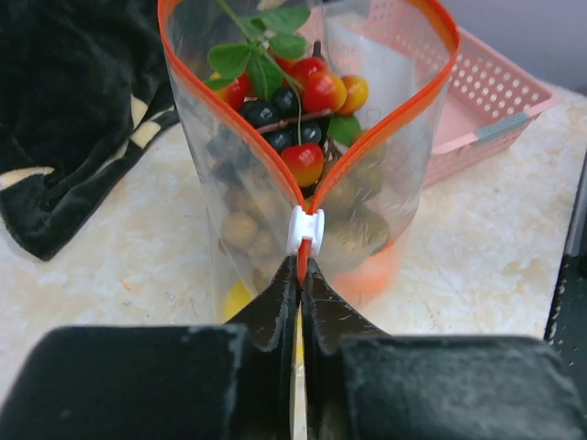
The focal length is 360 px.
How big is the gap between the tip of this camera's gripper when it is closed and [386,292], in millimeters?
220

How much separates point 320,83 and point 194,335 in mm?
186

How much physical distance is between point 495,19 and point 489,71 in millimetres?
213

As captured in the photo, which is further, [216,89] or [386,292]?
[386,292]

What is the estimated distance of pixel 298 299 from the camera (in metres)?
0.104

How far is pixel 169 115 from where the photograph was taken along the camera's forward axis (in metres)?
0.449

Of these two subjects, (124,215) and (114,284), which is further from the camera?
(124,215)

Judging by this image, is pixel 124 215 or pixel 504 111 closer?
pixel 124 215

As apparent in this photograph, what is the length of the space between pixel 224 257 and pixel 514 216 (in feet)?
1.080

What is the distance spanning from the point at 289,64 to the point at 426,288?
250mm

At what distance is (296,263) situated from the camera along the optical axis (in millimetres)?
118

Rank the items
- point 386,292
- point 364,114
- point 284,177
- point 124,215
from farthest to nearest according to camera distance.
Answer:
point 124,215 > point 386,292 > point 364,114 > point 284,177

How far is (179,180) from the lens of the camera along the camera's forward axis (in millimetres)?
409

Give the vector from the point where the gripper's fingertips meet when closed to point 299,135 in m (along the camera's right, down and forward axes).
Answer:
(0.000, -0.069, 0.060)

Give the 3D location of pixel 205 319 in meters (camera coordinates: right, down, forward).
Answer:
(-0.083, 0.088, 0.320)

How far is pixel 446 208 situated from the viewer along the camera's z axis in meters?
0.410

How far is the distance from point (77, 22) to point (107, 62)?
0.041 m

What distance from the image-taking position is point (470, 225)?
39.9 cm

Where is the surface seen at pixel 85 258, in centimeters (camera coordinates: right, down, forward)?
(-20.7, 3.7, 34.6)

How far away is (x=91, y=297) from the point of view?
12.75 inches

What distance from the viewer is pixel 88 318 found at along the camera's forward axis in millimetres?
313

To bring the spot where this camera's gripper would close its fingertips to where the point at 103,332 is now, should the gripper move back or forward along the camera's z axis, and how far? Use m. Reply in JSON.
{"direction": "back", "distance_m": 0.115}

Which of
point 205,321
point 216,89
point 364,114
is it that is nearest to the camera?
point 216,89

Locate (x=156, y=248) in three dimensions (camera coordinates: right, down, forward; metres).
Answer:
(-0.142, 0.028, 0.357)

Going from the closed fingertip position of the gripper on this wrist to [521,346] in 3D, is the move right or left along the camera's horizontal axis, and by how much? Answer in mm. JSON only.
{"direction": "right", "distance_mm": 20}

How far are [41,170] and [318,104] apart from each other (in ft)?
1.091

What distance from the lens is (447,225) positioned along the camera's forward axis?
1.298 feet
